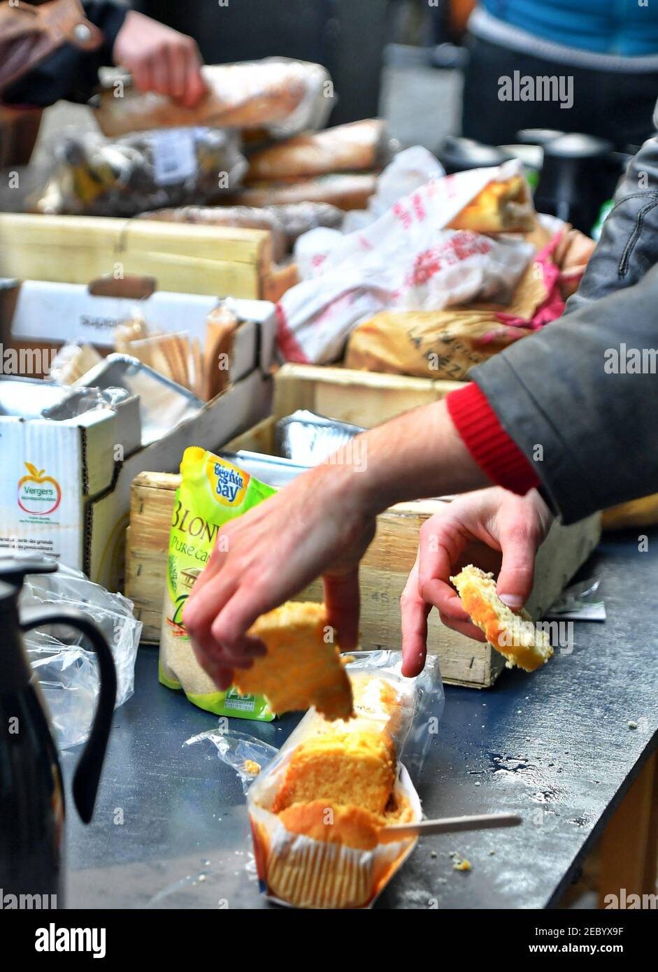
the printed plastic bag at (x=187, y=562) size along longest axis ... 0.7 feet.
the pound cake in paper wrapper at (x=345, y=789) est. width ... 0.3 feet.
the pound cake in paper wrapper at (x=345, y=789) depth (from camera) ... 3.7 feet.
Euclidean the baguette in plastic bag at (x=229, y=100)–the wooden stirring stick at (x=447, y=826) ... 3.9 feet.
